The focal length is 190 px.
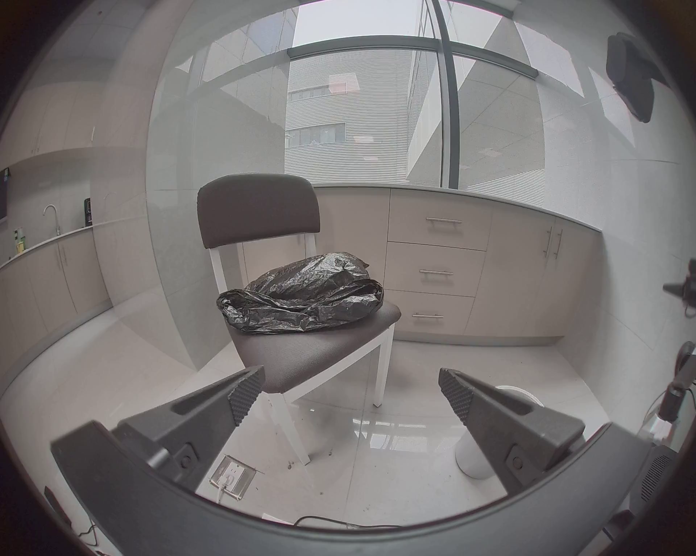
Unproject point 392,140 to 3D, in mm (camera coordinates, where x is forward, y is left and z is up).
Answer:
(1047, -296, 908)

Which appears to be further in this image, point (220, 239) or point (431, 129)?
point (431, 129)

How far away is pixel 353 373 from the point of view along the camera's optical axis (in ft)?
2.638

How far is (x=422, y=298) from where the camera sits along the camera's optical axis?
33.08 inches

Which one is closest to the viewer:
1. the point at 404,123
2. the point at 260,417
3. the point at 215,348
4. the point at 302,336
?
the point at 302,336

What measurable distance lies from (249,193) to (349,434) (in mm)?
825

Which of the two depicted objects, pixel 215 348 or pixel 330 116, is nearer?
pixel 215 348

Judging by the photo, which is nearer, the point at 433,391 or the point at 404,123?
the point at 433,391

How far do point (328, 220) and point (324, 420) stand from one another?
0.801 meters

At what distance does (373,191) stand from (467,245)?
18.12 inches

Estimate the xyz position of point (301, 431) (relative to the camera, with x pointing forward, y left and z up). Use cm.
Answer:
(53.3, 16.1, -53.7)

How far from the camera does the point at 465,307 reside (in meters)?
0.810

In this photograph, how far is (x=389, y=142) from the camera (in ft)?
3.464

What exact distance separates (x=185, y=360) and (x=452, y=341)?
144.1cm

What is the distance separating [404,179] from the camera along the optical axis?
3.727 feet

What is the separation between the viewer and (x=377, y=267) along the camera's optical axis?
0.831 m

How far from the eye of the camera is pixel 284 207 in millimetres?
551

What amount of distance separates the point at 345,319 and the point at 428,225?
572 millimetres

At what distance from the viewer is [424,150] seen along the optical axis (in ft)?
3.345

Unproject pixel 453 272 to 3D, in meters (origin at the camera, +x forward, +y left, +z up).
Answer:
(0.768, -0.471, 0.025)

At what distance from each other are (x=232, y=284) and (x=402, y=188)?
0.982 metres

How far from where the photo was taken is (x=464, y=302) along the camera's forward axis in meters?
0.803

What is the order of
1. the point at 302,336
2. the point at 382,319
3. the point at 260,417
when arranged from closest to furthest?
1. the point at 302,336
2. the point at 382,319
3. the point at 260,417
